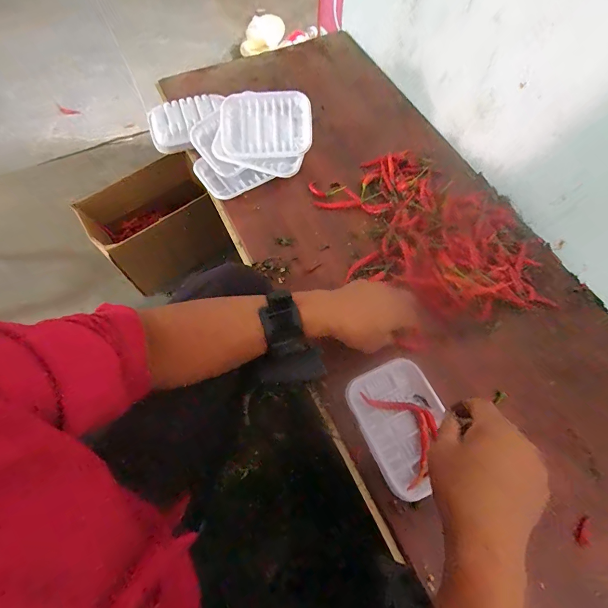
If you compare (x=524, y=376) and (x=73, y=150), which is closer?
(x=524, y=376)

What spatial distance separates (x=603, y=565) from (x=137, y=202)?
2.905ft

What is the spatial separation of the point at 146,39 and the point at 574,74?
1169 millimetres

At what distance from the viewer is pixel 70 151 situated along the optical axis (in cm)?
96.6

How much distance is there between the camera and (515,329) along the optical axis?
449mm

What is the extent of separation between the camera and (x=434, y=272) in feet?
1.52

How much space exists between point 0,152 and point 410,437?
1.19m

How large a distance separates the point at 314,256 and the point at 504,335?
0.875ft

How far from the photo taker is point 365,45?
2.330 feet

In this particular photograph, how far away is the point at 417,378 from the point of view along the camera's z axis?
16.35 inches

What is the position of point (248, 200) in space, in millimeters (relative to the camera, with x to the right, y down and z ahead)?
(-83, -156, 533)

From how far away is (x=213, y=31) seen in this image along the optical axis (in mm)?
1180

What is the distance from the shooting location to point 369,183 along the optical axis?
0.56 m

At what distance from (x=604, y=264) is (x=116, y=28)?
1.34 metres

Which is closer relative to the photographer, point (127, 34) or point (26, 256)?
point (26, 256)

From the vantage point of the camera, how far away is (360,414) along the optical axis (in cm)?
40.2

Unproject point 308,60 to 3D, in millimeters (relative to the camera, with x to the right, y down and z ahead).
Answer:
(8, -475, 691)

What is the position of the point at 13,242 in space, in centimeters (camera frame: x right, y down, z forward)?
(-83.0, -17.7, 101.1)

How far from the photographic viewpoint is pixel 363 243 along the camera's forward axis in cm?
51.0

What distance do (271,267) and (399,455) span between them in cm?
28.2

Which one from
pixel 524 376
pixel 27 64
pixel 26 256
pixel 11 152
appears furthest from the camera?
pixel 27 64

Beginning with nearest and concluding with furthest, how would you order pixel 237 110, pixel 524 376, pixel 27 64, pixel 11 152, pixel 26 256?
pixel 524 376, pixel 237 110, pixel 26 256, pixel 11 152, pixel 27 64

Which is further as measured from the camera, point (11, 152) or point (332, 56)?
point (11, 152)
